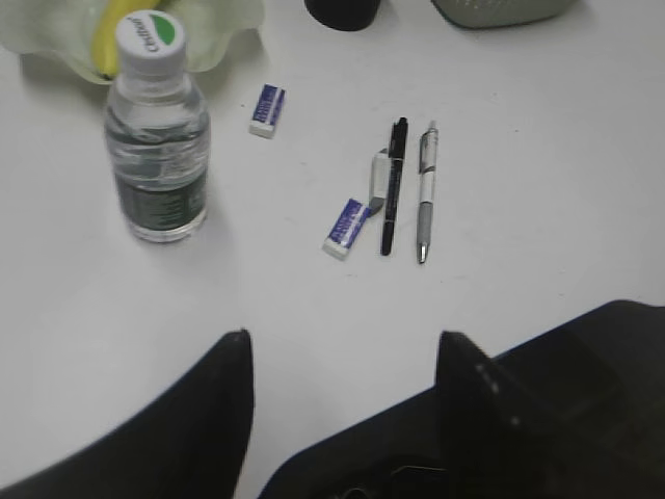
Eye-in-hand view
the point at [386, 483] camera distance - 33.4 cm
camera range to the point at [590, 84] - 57.2 cm
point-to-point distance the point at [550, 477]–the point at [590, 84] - 60.0 cm
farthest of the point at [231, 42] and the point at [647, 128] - the point at [647, 128]
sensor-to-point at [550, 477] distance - 6.5 cm
